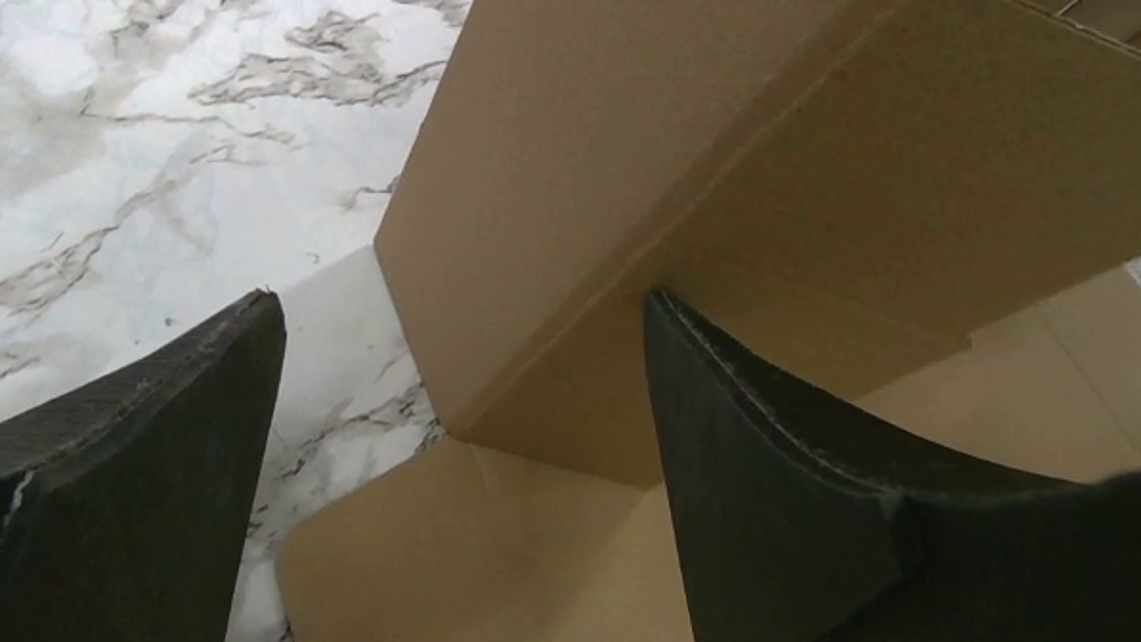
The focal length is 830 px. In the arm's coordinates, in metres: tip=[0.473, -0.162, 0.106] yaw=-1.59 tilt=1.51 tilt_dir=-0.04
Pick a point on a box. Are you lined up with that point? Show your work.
Box: at (799, 109)
Spot straight below the gripper: (368, 467)
Offset right in the picture: about 0.025 m
Offset up in the picture: about -0.002 m
Picture right, in the arm's axes = (cos(yaw), sin(yaw)) = (cos(-1.59), sin(-1.59)) = (-0.019, -1.000)
Picture up, in the arm's axes = (-sin(yaw), cos(yaw)) = (1.000, -0.019)
Move = offset right * picture right + offset up * picture up = 0.025 * (-0.019, -1.000) + (-0.002) * (1.000, -0.019) = (-0.002, -0.025) m
Goal = tip + move = (0.473, -0.162) + (-0.002, -0.025) = (0.471, -0.187) m
Length of the move = sqrt((-0.002)^2 + (-0.025)^2) = 0.025 m
Lined up (within 0.02 m)? 0.025 >= 0.02, so no
